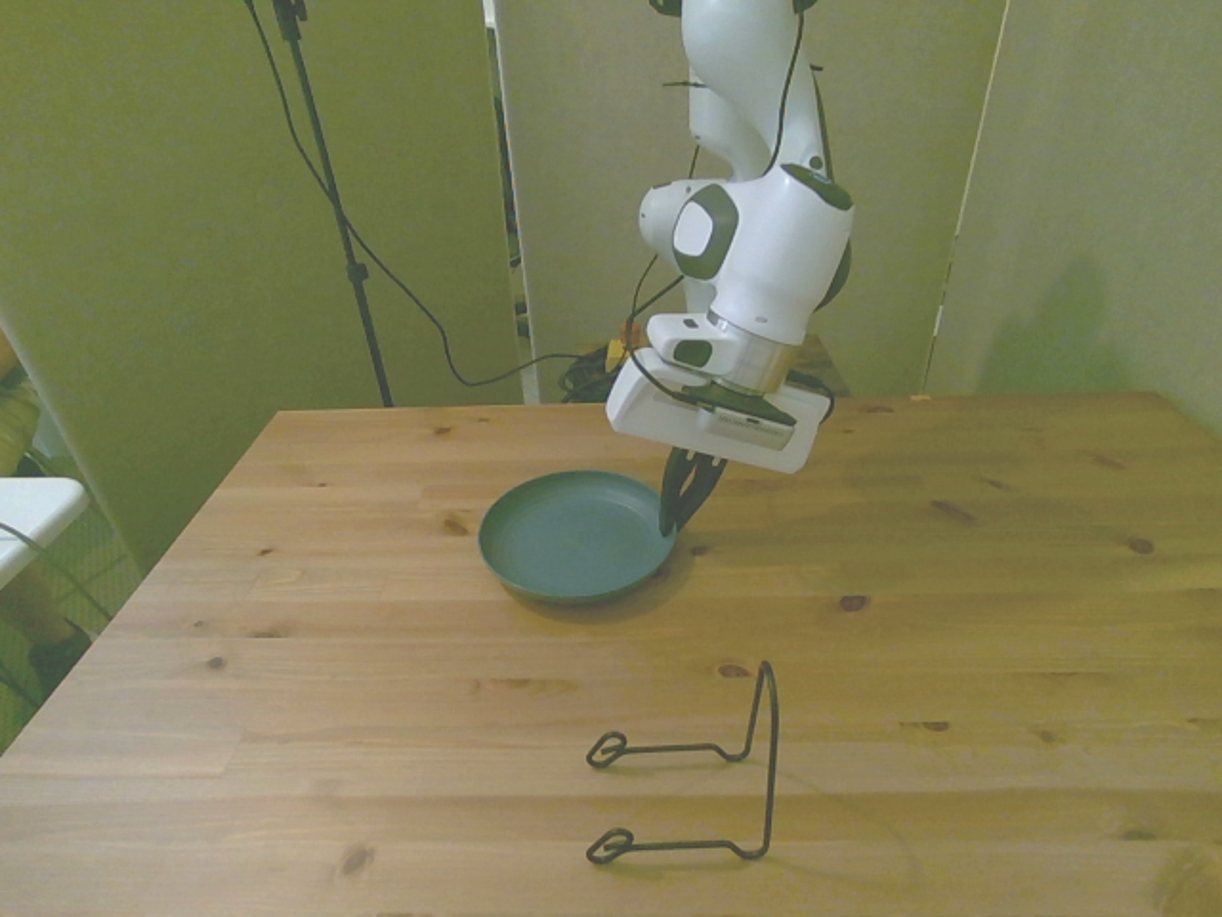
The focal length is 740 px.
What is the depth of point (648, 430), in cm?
66.5
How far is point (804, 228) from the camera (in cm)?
57.9
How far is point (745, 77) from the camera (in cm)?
72.2
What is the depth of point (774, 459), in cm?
70.2
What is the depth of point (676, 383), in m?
0.645
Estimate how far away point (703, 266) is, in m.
0.646
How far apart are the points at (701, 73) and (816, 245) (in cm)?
28.0
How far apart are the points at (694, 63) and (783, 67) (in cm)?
9.0
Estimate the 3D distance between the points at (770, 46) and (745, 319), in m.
0.290
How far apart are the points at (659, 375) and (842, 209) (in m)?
0.195
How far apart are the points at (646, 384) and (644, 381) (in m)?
0.006
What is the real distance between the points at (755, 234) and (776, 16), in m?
0.255
